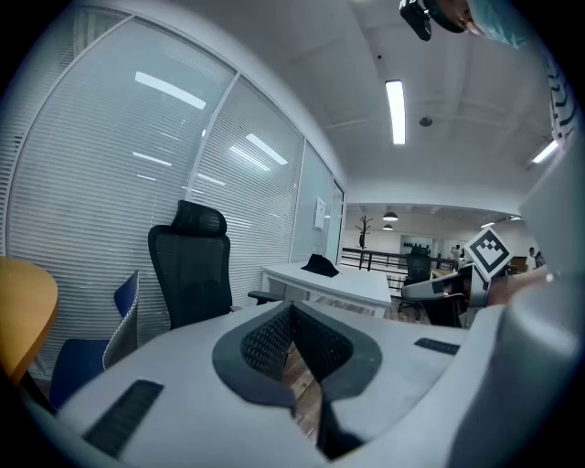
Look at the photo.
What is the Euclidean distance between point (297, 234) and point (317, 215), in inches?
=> 24 in
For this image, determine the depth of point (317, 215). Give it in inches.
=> 82 in
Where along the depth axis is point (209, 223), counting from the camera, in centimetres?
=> 73 cm
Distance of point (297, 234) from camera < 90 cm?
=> Nope
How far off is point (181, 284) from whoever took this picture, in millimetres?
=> 535 mm
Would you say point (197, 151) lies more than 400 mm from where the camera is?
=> Yep
